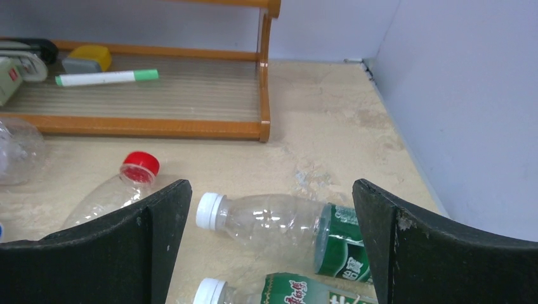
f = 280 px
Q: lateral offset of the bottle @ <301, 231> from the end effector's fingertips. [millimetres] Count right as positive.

+23

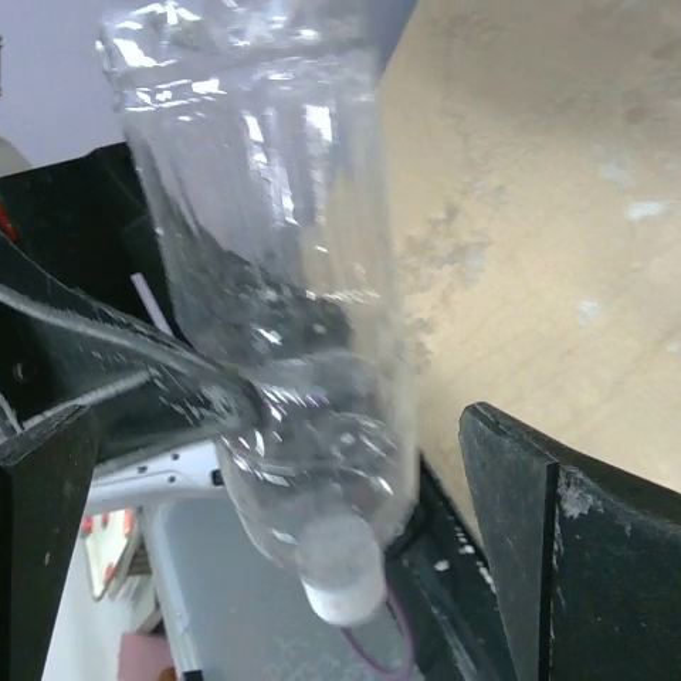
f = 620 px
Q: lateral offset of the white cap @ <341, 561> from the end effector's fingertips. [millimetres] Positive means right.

+19

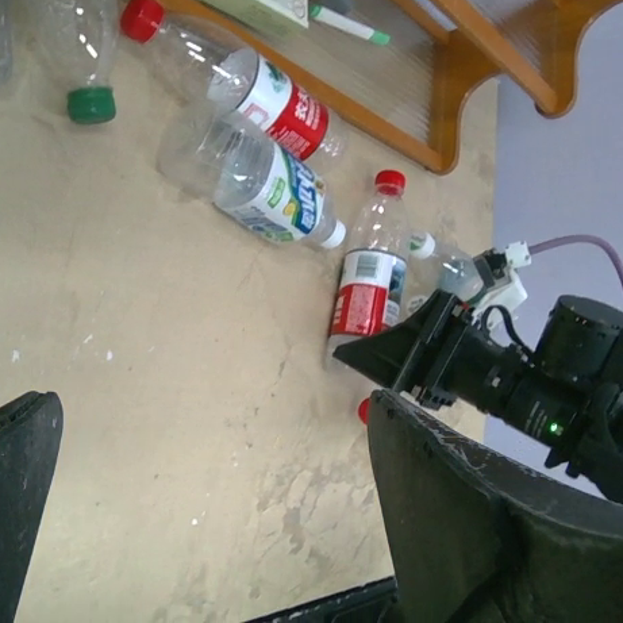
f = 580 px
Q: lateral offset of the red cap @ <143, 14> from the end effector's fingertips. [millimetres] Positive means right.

-63

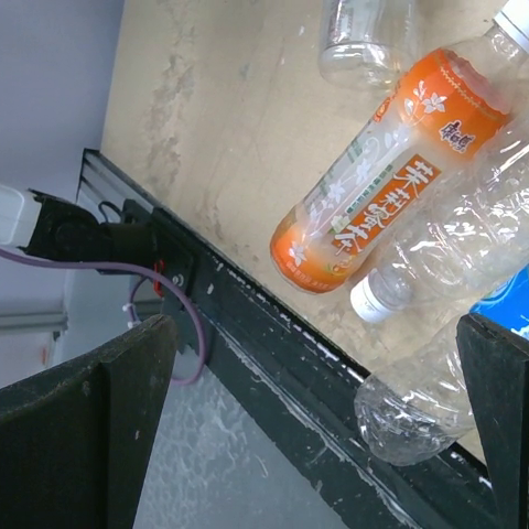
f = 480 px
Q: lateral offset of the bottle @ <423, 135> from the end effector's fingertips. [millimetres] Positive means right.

+58

